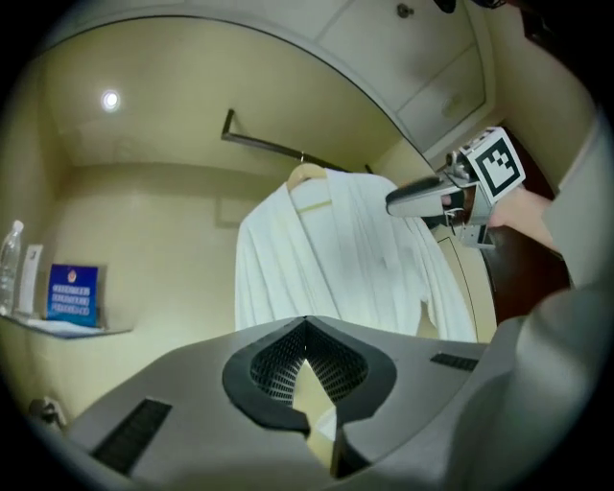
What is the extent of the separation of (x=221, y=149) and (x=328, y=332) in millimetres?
727

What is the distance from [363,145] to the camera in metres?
0.643

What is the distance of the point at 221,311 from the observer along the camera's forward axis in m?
0.379

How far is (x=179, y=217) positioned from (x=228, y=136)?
1.063 ft

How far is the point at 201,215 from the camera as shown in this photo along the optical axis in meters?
0.464

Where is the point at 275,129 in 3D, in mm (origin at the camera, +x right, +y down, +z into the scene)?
(-121, -467, 500)

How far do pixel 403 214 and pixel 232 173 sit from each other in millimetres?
710

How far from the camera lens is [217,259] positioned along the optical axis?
0.438 metres

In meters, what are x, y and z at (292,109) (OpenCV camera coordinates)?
(-0.050, -0.510, 0.434)

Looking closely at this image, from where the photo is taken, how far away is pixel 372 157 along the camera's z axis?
731mm

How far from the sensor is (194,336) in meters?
0.308

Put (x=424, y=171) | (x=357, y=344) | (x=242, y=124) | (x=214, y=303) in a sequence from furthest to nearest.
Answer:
(x=424, y=171) > (x=242, y=124) > (x=214, y=303) > (x=357, y=344)

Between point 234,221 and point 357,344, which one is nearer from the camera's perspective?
point 357,344

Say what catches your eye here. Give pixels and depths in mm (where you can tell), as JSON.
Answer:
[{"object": "white bathrobe", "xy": [344, 258]}, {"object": "dark rail", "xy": [269, 146], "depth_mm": 384}]

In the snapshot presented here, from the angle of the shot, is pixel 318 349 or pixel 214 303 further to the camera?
pixel 214 303

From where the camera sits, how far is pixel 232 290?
1.391ft

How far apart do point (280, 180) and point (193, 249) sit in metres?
0.554

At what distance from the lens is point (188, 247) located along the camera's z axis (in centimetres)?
40.0
